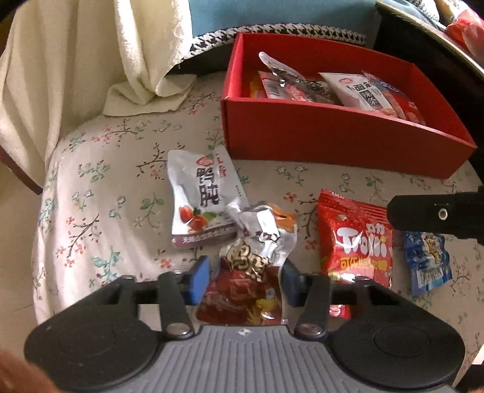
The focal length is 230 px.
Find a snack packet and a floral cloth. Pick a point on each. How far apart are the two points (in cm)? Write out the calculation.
Snack packet: at (205, 183), depth ≈ 18.0 cm
Floral cloth: at (106, 212), depth ≈ 18.5 cm
Difference across the image ≈ 10.1 cm
Depth difference = 18.5 − 18.0 = 0.5 cm
Distance = √(difference across the image² + depth difference²) = √(10.1² + 0.5²) = 10.1 cm
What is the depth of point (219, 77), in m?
0.29
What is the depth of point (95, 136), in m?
0.23
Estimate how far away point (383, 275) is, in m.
0.15
